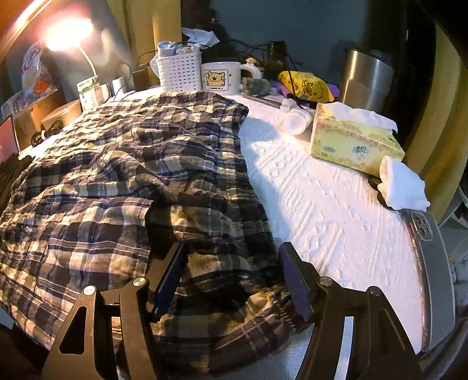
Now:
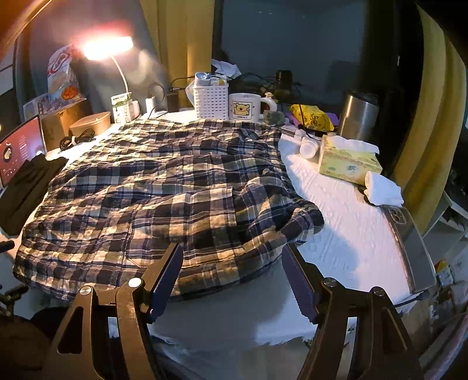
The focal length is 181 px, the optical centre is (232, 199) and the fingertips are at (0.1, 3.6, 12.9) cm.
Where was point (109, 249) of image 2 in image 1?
[29, 271]
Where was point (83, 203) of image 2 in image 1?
[24, 209]
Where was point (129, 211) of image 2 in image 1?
[52, 222]
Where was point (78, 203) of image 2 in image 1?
[22, 209]
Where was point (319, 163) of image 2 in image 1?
[311, 142]
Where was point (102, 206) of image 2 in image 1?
[36, 214]
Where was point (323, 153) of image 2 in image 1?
[317, 125]
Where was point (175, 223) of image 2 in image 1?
[78, 251]
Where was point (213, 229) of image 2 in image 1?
[111, 274]
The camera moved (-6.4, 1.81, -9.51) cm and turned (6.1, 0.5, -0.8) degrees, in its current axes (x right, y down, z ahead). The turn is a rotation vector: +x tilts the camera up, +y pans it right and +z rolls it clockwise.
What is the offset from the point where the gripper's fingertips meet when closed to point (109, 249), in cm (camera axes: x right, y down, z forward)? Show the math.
Match in image 1: (29, 271)
Lens distortion: too large to triangulate
Depth ≈ 16.0 cm
Right of the camera ≈ -13.6 cm
Down from the camera ≈ 5.5 cm
From the fingertips = (right, down, depth) − fingertips = (-13.6, 5.5, 16.0) − (0.1, 3.6, 12.9) = (-13.7, 1.9, 3.1) cm
Would the fingertips close on that exact spot? no
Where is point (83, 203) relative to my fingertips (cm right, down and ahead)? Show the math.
Match in image 1: (24, 209)
Lens distortion: too large to triangulate
Depth ≈ 21.1 cm
Right of the camera ≈ -23.5 cm
Down from the camera ≈ 0.5 cm
From the fingertips = (right, down, depth) − fingertips = (-23.5, 0.5, 21.1) − (0.1, 3.6, 12.9) = (-23.6, -3.1, 8.2) cm
Would the fingertips close on that exact spot? no
